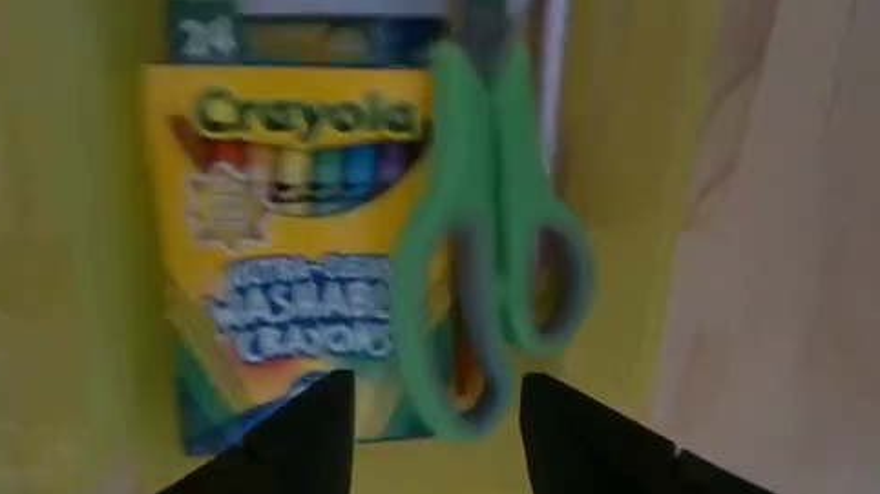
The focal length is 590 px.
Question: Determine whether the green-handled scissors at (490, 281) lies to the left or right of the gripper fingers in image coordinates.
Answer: right

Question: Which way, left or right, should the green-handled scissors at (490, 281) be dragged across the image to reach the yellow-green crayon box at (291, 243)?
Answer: left

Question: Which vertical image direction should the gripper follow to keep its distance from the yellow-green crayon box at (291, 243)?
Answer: down

